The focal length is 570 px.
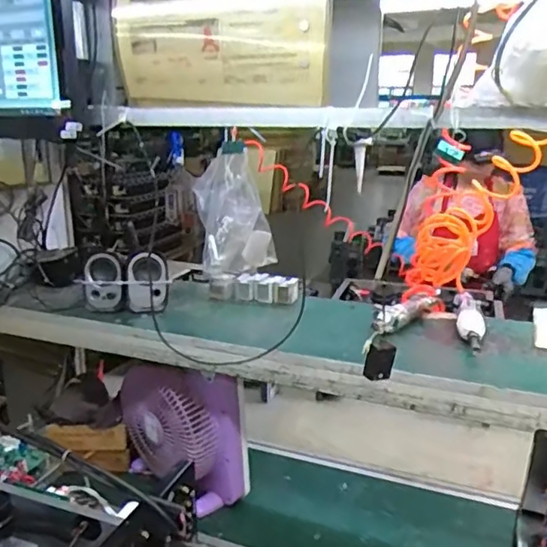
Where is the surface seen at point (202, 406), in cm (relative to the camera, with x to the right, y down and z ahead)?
(-13.6, 25.3, 108.8)

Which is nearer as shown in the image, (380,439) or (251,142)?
(380,439)

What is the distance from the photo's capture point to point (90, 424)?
1.26 meters

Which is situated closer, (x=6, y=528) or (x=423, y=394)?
(x=6, y=528)

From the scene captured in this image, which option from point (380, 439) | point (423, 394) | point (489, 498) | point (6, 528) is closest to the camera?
point (6, 528)

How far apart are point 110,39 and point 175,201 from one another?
961mm

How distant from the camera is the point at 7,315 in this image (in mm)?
1186

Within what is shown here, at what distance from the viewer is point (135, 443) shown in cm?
127.0

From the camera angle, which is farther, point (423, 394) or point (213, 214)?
point (213, 214)

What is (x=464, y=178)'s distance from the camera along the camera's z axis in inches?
82.99

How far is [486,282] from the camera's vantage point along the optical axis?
2.02 m

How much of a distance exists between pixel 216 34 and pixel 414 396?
0.58 m

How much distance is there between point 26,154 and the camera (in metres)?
1.23

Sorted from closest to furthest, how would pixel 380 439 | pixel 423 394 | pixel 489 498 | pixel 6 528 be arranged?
pixel 6 528
pixel 423 394
pixel 489 498
pixel 380 439

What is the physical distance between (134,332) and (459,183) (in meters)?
1.51

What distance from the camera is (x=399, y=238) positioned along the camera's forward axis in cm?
216.6

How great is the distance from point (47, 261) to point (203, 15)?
688 mm

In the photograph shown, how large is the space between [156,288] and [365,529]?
24.00 inches

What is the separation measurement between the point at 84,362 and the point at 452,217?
0.99 m

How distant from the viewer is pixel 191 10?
29.91 inches

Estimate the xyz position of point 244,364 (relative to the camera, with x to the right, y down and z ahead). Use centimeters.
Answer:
(-4.8, 15.0, 94.4)

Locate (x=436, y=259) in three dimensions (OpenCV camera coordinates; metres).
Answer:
(0.335, -0.029, 1.174)

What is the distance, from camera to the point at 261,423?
156.8 cm
